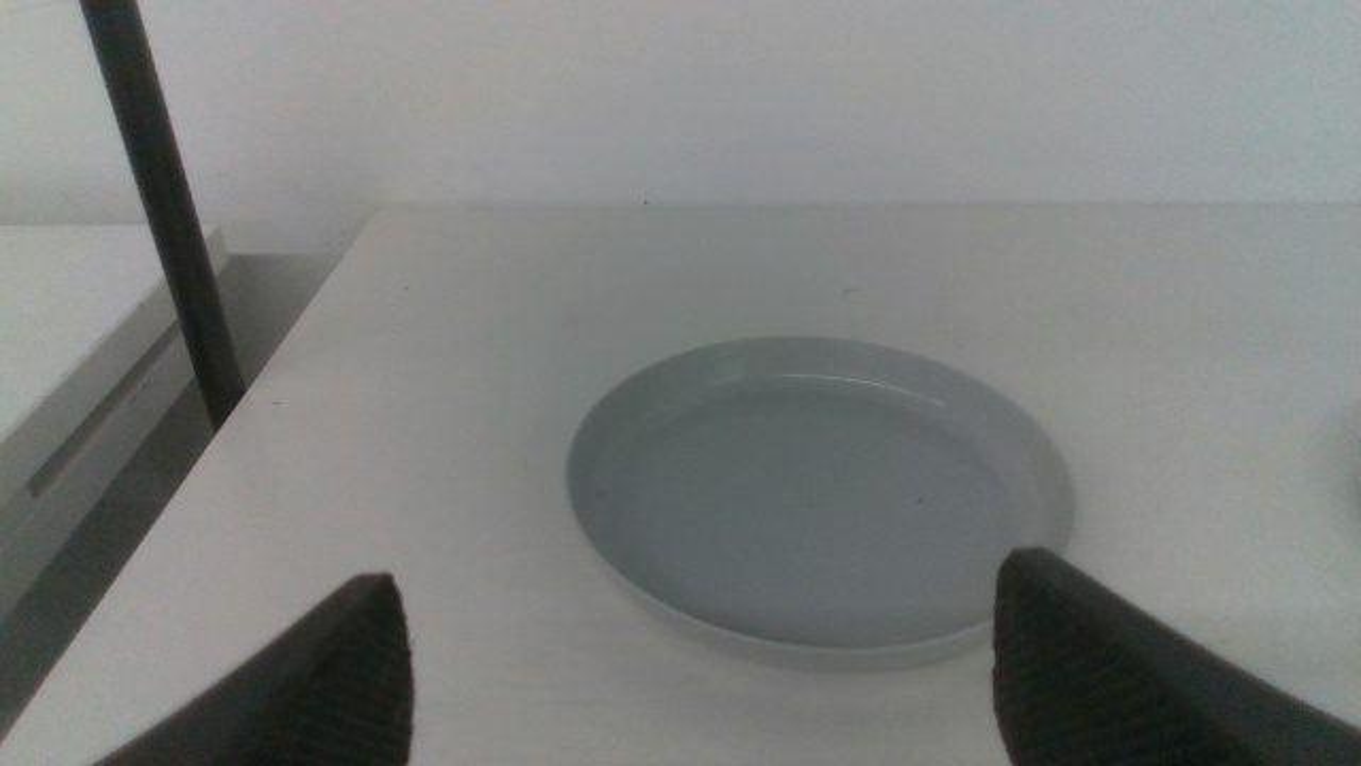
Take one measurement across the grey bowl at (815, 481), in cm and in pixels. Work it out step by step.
Real span ≈ 18.5 cm
Edge pixels: (573, 503), (1072, 503)
Apparent span = 1072 - 573 = 499 px
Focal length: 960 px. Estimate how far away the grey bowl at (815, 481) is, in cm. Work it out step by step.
Distance from the camera = focal length · real span / apparent span = 960 · 18.5 / 499 = 35.6 cm
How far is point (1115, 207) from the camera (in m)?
0.634
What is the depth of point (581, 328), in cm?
50.1
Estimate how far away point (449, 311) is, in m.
0.518
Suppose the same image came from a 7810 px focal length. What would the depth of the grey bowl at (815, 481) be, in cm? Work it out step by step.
Distance from the camera = focal length · real span / apparent span = 7810 · 18.5 / 499 = 289.5 cm
